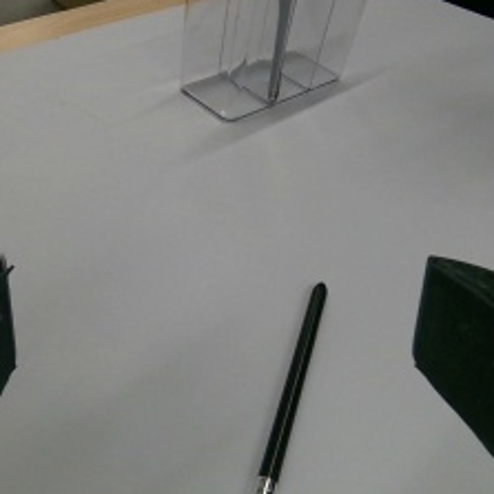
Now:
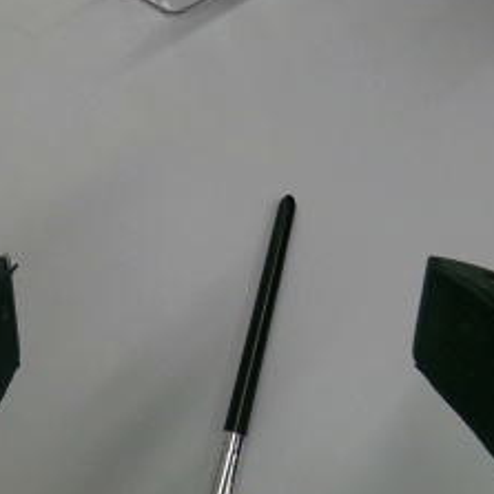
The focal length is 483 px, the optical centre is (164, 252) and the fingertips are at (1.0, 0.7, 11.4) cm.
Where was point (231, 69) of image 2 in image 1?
[275, 172]
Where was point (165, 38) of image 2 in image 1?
[219, 141]
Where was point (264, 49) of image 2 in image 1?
[304, 158]
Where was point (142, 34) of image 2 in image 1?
[201, 135]
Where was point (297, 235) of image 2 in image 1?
[328, 320]
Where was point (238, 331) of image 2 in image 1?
[270, 394]
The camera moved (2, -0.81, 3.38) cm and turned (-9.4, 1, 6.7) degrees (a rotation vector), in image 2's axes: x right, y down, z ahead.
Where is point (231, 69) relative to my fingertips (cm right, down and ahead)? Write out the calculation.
Same point in image 1: (275, 172)
Lens distortion: small
With the camera's turn undone = (275, 172) rotated by (9.4, -1, -6.7) degrees = (256, 75)
Disparity in x = 256 - 231 = 25 px
Pixels from centre = 256 - 164 = 92 px
Depth = (focal length * move right - pixels from centre * move ahead) / disparity = (483 * 2 - 92 * 3.38) / 25 = (966 - 310.96) / 25 = 655.04 / 25 = 26.2 cm
Right of the camera = (x - centre x) * depth / focal length = (231 - 164) * 26.2 / 483 = 3.6 cm
Down from the camera = (y - centre y) * depth / focal length = (69 - 252) * 26.2 / 483 = -9.9 cm
From the fingertips = (right, down, depth) - fingertips = (3.6, -9.9, 26.2) - (1.0, 0.7, 11.4) = (2.6, -10.6, 14.8) cm
Is that point where the fingertips would close? no
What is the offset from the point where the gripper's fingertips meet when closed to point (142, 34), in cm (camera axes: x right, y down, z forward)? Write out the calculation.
Same point in image 1: (201, 135)
Lens distortion: small
With the camera's turn undone = (201, 135) rotated by (9.4, -1, -6.7) degrees = (175, 44)
Disparity in x = 175 - 142 = 33 px
Pixels from centre = 175 - 164 = 11 px
Depth = (focal length * move right - pixels from centre * move ahead) / disparity = (483 * 2 - 11 * 3.38) / 33 = (966 - 37.18) / 33 = 928.82 / 33 = 28.1 cm
Right of the camera = (x - centre x) * depth / focal length = (142 - 164) * 28.1 / 483 = -1.3 cm
Down from the camera = (y - centre y) * depth / focal length = (34 - 252) * 28.1 / 483 = -12.7 cm
From the fingertips = (right, down, depth) - fingertips = (-1.3, -12.7, 28.1) - (1.0, 0.7, 11.4) = (-2.3, -13.4, 16.7) cm
Is that point where the fingertips would close? no
